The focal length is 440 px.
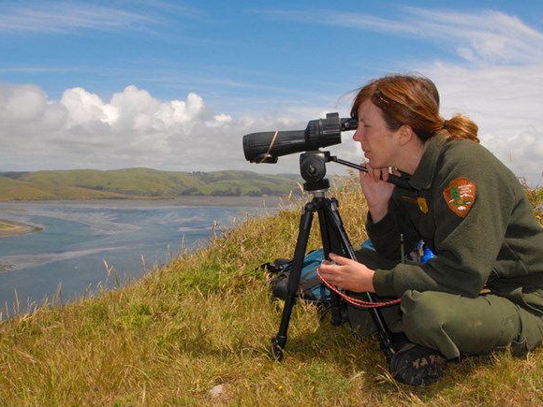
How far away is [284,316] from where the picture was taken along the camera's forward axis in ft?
9.94

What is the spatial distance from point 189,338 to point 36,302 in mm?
2268

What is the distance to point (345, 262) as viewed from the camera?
260cm

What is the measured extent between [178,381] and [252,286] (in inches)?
79.2

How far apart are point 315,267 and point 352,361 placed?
5.20 ft

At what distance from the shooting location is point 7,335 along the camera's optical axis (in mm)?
4106

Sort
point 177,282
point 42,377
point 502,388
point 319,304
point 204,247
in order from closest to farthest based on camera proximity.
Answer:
point 502,388 < point 42,377 < point 319,304 < point 177,282 < point 204,247

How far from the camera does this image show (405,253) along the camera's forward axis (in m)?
3.38

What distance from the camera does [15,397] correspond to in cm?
272

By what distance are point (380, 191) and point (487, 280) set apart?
0.96m

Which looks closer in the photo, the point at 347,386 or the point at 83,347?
the point at 347,386

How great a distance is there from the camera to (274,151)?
2.93 m

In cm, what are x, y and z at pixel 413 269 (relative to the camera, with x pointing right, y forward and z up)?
(77, 239, -36)

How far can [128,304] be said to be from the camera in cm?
441

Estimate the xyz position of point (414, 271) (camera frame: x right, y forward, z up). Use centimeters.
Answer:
(77, 238, -37)

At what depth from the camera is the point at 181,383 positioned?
285cm

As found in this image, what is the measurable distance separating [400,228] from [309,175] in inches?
37.9

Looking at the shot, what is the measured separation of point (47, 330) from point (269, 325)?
2107 millimetres

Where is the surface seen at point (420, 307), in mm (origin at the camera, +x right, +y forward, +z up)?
(769, 2267, -536)

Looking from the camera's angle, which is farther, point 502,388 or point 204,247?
point 204,247

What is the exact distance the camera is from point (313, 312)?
3.85 metres

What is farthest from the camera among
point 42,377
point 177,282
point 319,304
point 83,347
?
point 177,282

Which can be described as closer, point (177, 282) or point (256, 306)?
point (256, 306)
